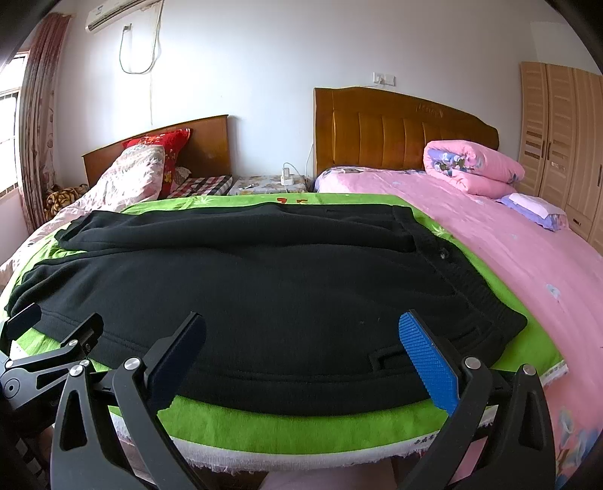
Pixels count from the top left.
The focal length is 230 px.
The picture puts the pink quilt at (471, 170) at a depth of 1.05 metres.
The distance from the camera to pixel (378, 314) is 0.21 metres.
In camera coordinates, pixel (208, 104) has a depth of 1.38 metres.
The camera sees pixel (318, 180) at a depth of 1.49 metres.
